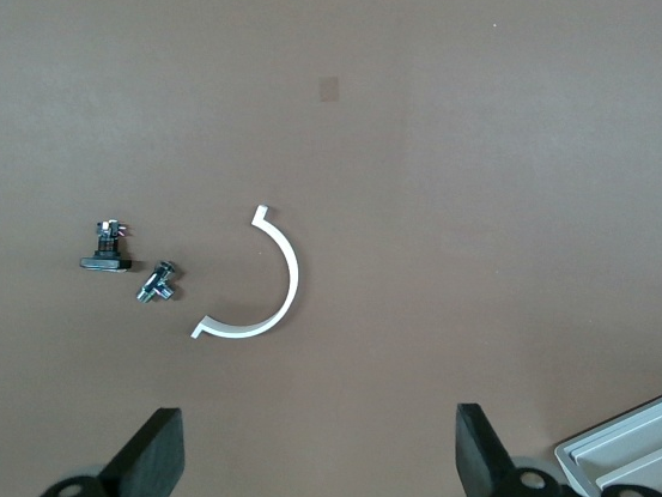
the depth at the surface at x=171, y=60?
approx. 58 cm

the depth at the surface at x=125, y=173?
approx. 60 cm

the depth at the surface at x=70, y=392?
approx. 65 cm

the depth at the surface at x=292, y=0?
approx. 55 cm

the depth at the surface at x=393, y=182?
approx. 58 cm

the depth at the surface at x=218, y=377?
approx. 64 cm

